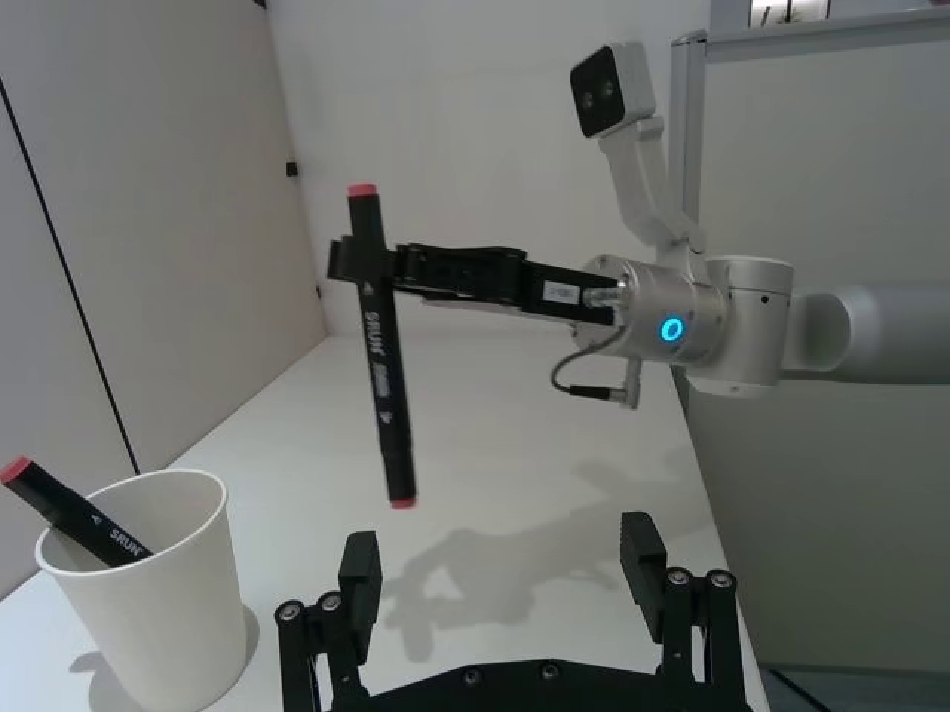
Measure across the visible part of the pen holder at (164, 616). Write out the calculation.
Physical span ~ 13.1 cm
Edges: (106, 488), (237, 677)
Span in the image = sqrt((237 - 106)**2 + (677 - 488)**2) = 230 px
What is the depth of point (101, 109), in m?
0.493
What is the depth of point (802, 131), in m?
0.658
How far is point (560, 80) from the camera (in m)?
0.717
